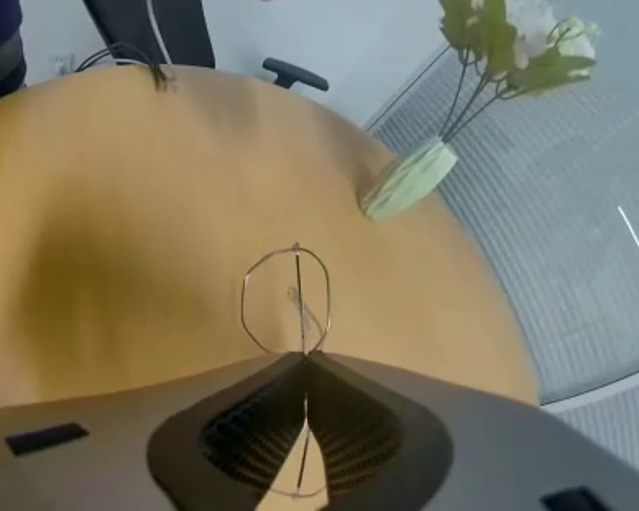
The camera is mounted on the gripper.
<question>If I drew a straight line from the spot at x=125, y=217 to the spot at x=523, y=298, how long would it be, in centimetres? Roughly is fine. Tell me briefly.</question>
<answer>The distance from the spot at x=125, y=217 to the spot at x=523, y=298 is 81 cm.</answer>
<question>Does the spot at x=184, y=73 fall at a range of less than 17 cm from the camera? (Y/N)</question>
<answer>N</answer>
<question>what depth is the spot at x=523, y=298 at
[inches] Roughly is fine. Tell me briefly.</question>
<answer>Along the camera's viewing axis, the spot at x=523, y=298 is 22 in out.</answer>
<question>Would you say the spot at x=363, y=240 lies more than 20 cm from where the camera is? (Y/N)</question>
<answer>Y</answer>
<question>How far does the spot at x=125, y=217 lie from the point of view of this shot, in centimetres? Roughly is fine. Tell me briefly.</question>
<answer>The depth of the spot at x=125, y=217 is 14 cm.</answer>
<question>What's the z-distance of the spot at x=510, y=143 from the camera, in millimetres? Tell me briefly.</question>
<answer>Measured from the camera, the spot at x=510, y=143 is 555 mm away.</answer>
